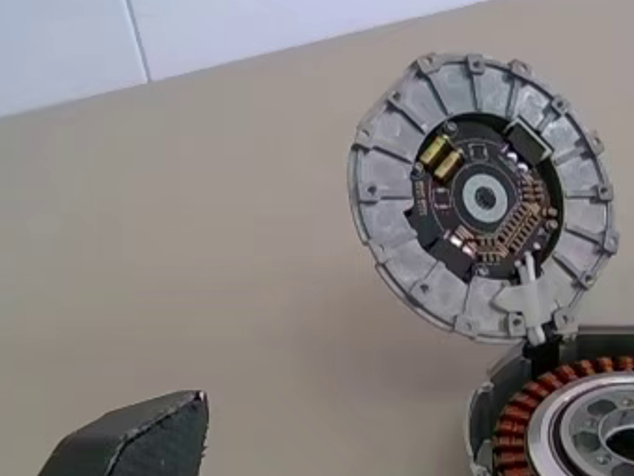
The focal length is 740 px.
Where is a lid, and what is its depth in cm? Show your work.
Position in the image: (478, 185)
Edges: (375, 106), (586, 288)
Size in the image = sqrt((586 - 375)**2 + (288 - 106)**2) = 279 px
Actual size ~ 8.4 cm
Distance from the camera = focal length * actual size / size in the image = 740 * 8.4 / 279 = 22.3 cm
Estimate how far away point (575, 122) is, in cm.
22.4
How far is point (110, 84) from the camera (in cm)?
62.0
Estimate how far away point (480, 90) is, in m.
0.22
